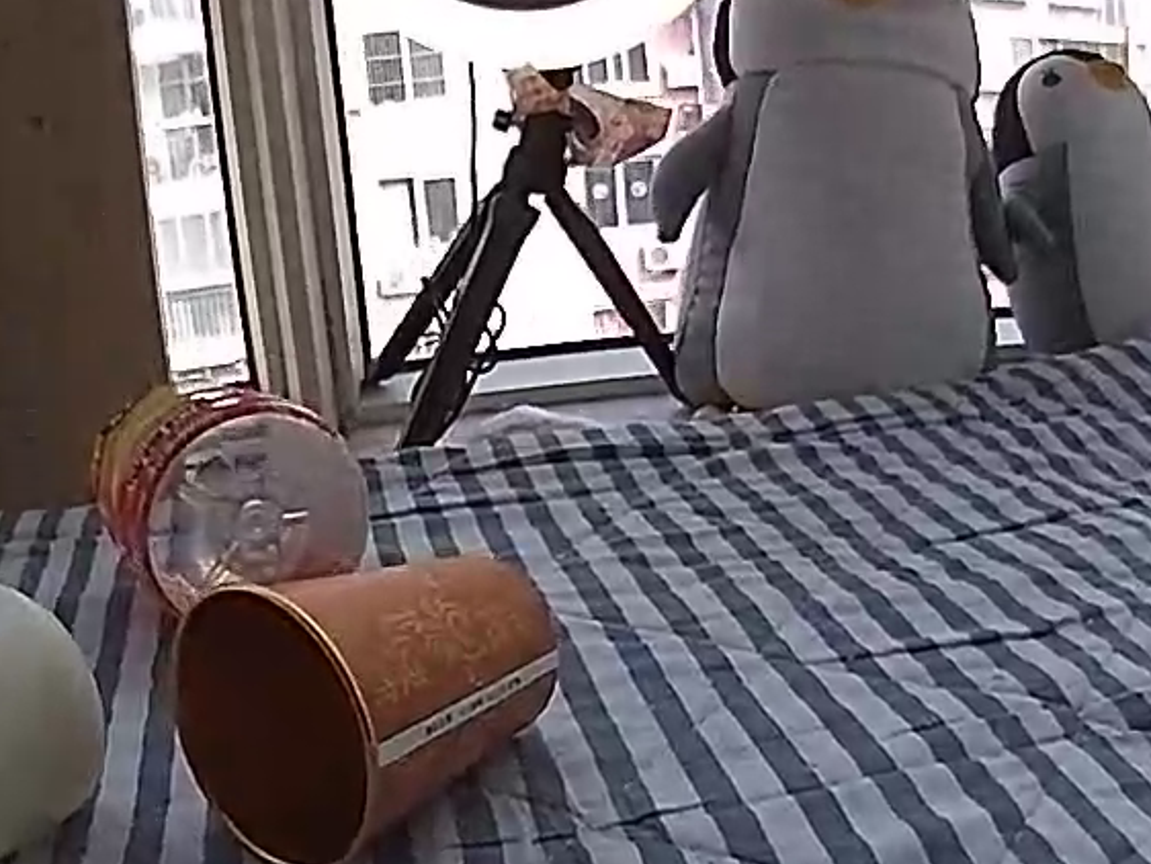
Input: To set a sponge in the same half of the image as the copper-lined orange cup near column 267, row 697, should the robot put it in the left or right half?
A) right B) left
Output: B
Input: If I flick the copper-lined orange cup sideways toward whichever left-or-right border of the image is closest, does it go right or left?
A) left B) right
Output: A
